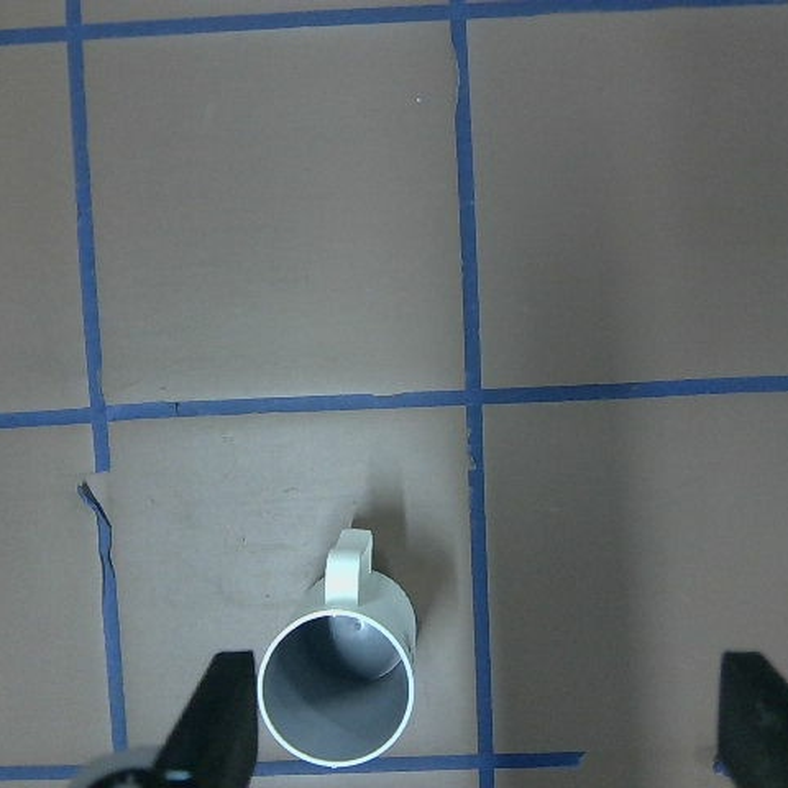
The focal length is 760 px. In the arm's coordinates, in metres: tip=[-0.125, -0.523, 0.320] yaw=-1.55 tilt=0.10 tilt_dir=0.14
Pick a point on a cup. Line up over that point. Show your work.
Cup: pixel (337, 673)
Spot straight below the gripper: (453, 479)
Offset right in the picture ≈ -0.076 m
Offset up in the picture ≈ -0.121 m
Picture right, in the arm's axes = (cos(yaw), sin(yaw)) = (cos(-1.55), sin(-1.55)) = (0.021, -1.000)
Picture up, in the arm's axes = (-sin(yaw), cos(yaw)) = (1.000, 0.021)
Move = offset right × picture right + offset up × picture up = -0.076 × (0.021, -1.000) + (-0.121) × (1.000, 0.021) = (-0.123, 0.073) m
New position = tip + move = (-0.125, -0.523) + (-0.123, 0.073) = (-0.248, -0.450) m
Length of the move = √((-0.123)² + 0.073²) = 0.143 m
Lined up before moving (within 0.02 m)? 0.143 ≥ 0.02, so no
